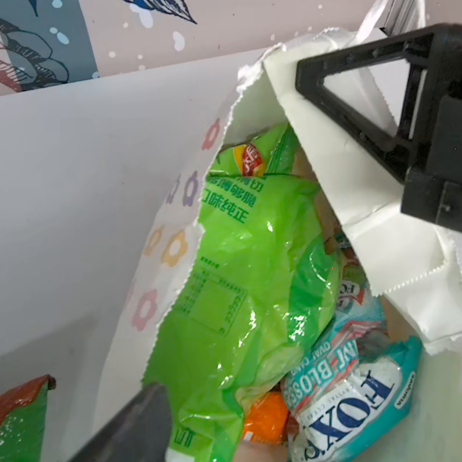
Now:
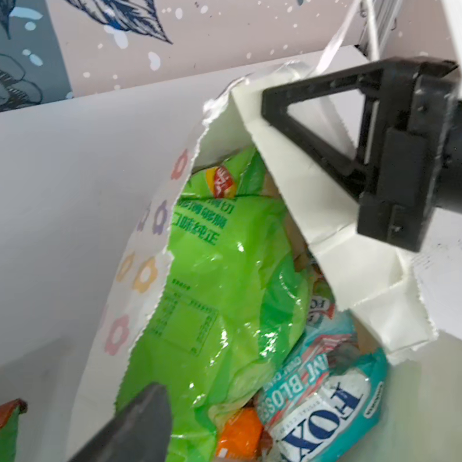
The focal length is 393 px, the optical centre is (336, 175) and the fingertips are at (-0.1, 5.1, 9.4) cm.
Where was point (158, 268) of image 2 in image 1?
[188, 242]
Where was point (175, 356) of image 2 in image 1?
[203, 336]
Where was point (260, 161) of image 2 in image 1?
[292, 137]
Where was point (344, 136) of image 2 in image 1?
[385, 110]
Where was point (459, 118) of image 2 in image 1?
out of view
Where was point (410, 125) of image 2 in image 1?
out of view
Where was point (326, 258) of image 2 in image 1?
[361, 240]
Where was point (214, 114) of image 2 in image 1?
[249, 81]
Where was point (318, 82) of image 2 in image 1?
[359, 51]
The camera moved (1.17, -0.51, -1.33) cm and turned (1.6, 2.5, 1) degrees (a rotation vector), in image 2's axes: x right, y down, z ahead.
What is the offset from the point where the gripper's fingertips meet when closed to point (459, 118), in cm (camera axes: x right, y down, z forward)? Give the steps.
Same point in image 1: out of view, so can't triangulate
Estimated depth ≈ 15.8 cm
Right of the camera ≈ 4.9 cm
Down from the camera ≈ -2.1 cm
From the fingertips = (right, down, depth) - fingertips = (4.9, -2.1, 15.8) - (-0.1, 5.1, 9.4) = (5.0, -7.2, 6.4) cm
If I closed now, would that point be between the fingertips? no
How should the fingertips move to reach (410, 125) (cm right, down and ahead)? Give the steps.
Same point in image 1: out of view, so can't triangulate
Estimated depth ≈ 14.2 cm
Right of the camera = (x - centre x) * depth / focal length = (410 - 336) * 14.2 / 393 = 2.7 cm
Down from the camera = (y - centre y) * depth / focal length = (125 - 175) * 14.2 / 393 = -1.8 cm
From the fingertips = (right, down, depth) - fingertips = (2.7, -1.8, 14.2) - (-0.1, 5.1, 9.4) = (2.8, -6.9, 4.8) cm
If I closed now, would that point be between the fingertips? no
